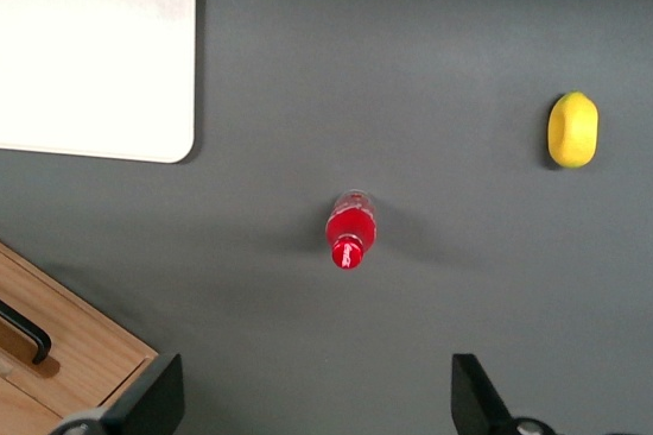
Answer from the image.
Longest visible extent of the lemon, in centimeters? 8.7
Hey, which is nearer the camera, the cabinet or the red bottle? red bottle
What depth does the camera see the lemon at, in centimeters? 50.6
